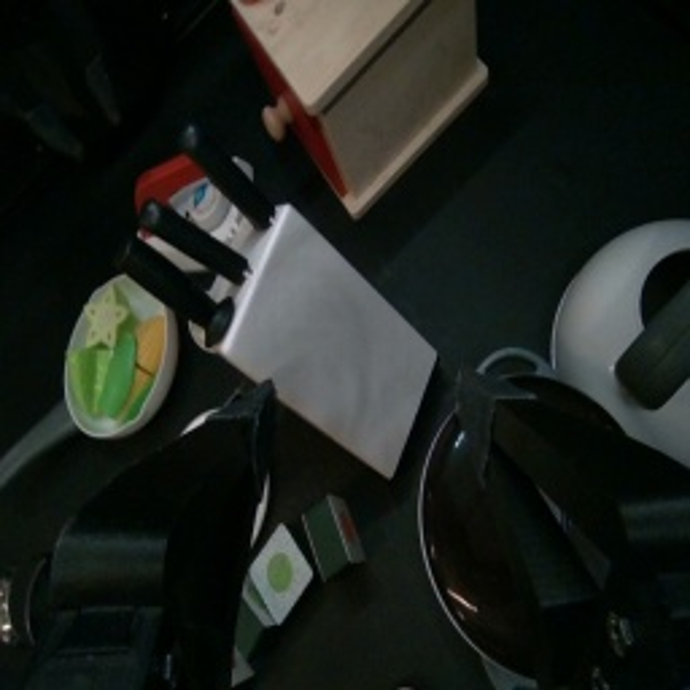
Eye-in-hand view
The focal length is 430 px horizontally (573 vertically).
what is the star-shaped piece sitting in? A small white bowl
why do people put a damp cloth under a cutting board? It keeps the board from sliding around while you chop.
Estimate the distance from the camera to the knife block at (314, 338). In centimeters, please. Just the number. 25.5
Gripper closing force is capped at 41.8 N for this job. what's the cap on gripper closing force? 41.8 N
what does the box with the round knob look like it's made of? It looks like it's made of light-coloured wood, with a red-painted side.
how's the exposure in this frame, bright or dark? Dark, underexposed
